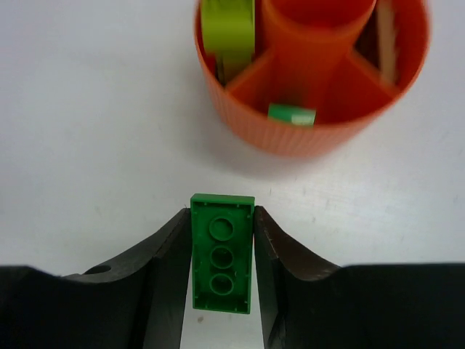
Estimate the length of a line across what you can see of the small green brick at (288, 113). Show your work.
Real size ~ 3.4 cm
Opposite edges: (268, 110), (315, 119)
Size in pixels = sqrt((315 - 268)**2 + (119 - 110)**2) = 48 px
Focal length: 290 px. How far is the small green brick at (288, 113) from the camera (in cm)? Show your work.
Depth = focal length * real size / size in pixels = 290 * 3.4 / 48 = 20.5 cm
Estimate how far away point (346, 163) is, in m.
0.246
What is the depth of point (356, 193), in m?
0.242
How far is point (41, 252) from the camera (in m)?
0.243
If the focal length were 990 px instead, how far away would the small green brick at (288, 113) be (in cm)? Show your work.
Depth = focal length * real size / size in pixels = 990 * 3.4 / 48 = 70.1 cm
